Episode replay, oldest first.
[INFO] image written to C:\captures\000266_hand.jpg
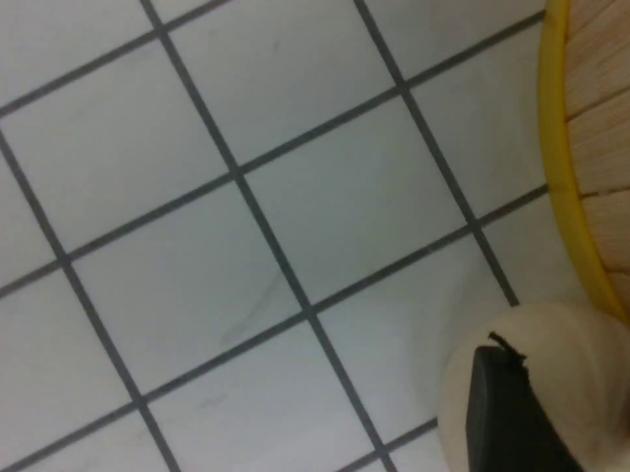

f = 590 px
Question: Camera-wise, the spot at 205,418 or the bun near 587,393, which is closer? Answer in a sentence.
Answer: The spot at 205,418 and the bun near 587,393 differ in depth, and the closer of them is the bun near 587,393.

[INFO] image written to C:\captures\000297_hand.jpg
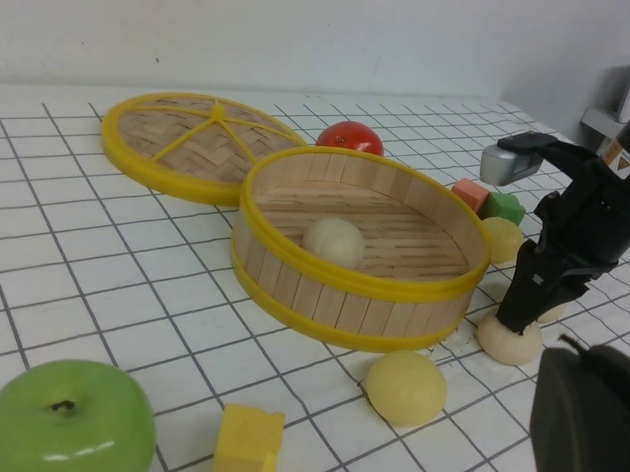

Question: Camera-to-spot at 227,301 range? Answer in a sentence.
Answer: The spot at 227,301 appears at a camera distance of 18.2 inches.

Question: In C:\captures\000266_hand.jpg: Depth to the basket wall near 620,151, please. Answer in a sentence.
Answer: The camera sees the basket wall near 620,151 at a depth of 4.6 inches.

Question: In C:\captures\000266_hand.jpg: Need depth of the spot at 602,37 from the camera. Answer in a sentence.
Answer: The scene depth at the spot at 602,37 is 4.8 inches.

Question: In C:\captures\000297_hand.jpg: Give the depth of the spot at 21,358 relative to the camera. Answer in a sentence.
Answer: Along the camera's viewing axis, the spot at 21,358 is 14.7 inches out.

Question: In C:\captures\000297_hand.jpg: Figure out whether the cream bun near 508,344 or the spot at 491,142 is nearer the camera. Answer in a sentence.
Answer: Between the cream bun near 508,344 and the spot at 491,142, the nearer to the camera turns out to be the cream bun near 508,344.

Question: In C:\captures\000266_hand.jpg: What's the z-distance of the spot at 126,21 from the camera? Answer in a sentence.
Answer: Relative to the camera, the spot at 126,21 sits at a depth of 6.1 inches.

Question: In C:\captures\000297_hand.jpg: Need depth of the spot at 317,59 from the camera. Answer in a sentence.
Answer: The spot at 317,59 is at a depth of 34.3 inches.

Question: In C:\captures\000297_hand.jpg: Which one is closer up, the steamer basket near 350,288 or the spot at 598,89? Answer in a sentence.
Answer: The nearer to the camera, of the steamer basket near 350,288 and the spot at 598,89, is the steamer basket near 350,288.

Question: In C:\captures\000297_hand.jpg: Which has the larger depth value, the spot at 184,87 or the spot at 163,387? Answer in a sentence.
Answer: Of the spot at 184,87 and the spot at 163,387, the more distant from the viewpoint is the spot at 184,87.

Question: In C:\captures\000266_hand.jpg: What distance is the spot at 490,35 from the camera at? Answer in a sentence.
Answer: The range from the camera to the spot at 490,35 is 6.0 inches.

